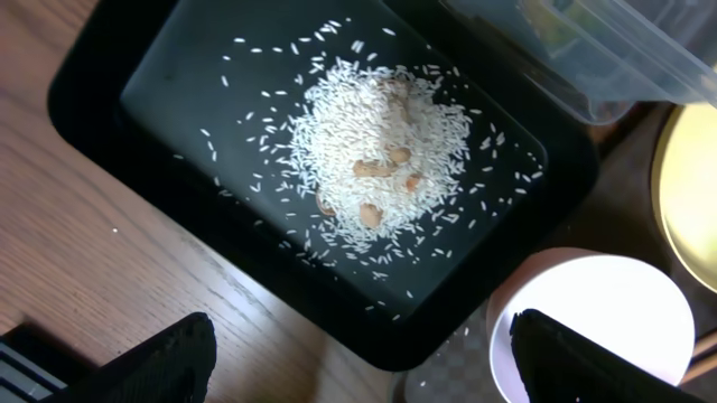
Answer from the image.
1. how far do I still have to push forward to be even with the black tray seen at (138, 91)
171 mm.
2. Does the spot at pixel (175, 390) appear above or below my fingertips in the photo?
Below.
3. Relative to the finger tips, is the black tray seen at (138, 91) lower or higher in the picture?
Higher.
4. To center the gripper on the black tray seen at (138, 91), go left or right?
Left.
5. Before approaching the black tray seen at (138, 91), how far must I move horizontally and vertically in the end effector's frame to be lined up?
145 mm to the left and 34 mm up.
